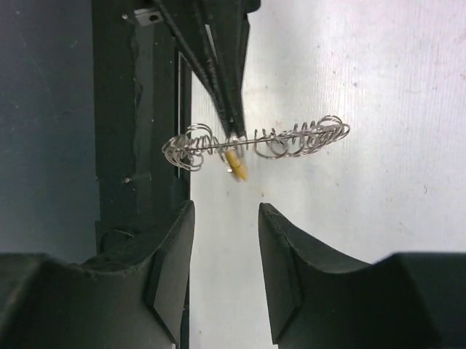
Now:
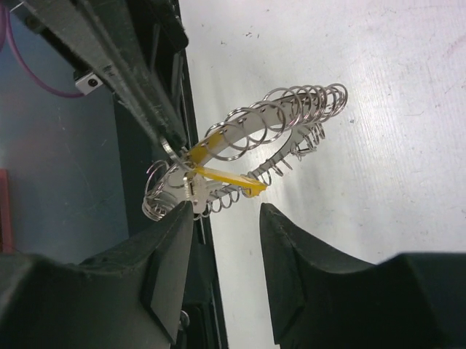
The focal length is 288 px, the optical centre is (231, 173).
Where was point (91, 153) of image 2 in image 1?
[56, 53]
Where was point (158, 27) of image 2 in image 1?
moved
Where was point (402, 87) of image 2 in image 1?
[409, 62]
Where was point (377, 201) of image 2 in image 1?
[357, 166]
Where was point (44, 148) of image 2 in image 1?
out of view
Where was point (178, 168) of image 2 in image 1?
moved
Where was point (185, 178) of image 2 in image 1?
moved
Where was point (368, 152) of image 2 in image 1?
[362, 118]
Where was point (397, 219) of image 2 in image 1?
[370, 184]
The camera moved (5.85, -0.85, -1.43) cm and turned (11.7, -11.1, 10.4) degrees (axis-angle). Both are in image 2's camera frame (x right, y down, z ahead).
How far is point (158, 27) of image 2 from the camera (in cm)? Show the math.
Same point in image 1: it moved, so can't triangulate
Depth ≈ 16.2 cm
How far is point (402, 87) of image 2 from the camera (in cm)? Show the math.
Same point in image 1: (409, 62)
Lens distortion: small
With the camera's turn undone = (409, 62) rotated by (-11.7, 11.1, -10.4) degrees = (459, 78)
Shift in x = 459 − 402 = 57 px
Pixels from centre = 459 − 231 = 228 px
Depth = (focal length × move right − pixels from centre × move ahead) / shift = (288 × 5.85 − 228 × (-1.43)) / 57 = (1684.8 − (-326.04)) / 57 = 2010.84 / 57 = 35.3 cm
